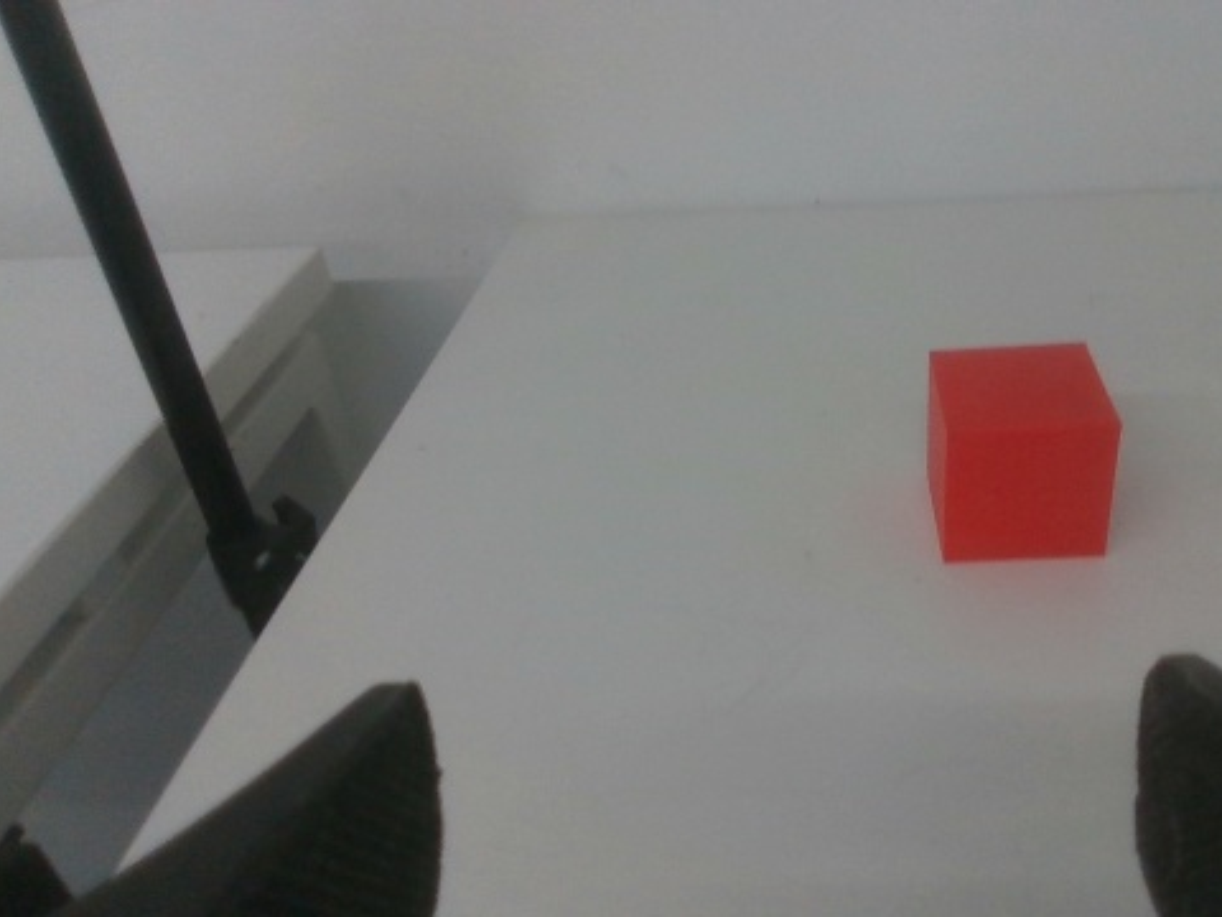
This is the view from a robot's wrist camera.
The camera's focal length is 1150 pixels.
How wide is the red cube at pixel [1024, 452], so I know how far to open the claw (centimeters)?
I'd estimate 5.5 cm.
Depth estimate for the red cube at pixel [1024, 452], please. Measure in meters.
The depth is 0.339 m.
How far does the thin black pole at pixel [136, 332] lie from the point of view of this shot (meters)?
Estimated at 0.431 m.
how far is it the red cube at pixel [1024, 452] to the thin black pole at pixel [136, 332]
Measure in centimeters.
Looks like 32.8 cm.
